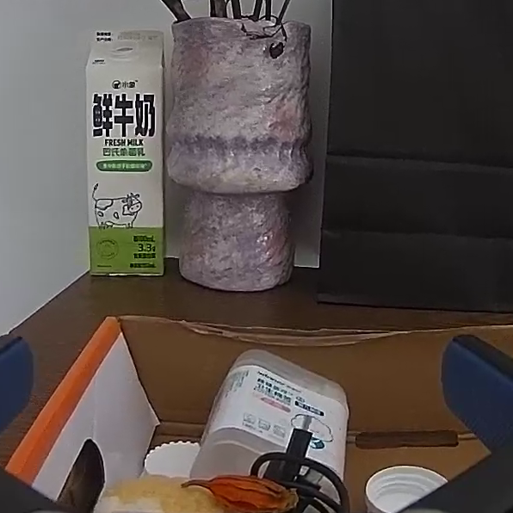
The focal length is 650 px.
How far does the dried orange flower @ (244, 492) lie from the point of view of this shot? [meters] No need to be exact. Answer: Close to 0.21 m.
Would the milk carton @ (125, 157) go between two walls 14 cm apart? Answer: yes
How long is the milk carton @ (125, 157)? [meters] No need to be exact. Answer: About 0.24 m.
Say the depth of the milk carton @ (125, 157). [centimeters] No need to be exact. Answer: I'd estimate 60 cm.
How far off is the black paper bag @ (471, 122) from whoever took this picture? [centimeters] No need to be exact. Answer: Looks like 52 cm.
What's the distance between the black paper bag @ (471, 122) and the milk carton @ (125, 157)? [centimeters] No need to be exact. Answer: It comes to 32 cm.
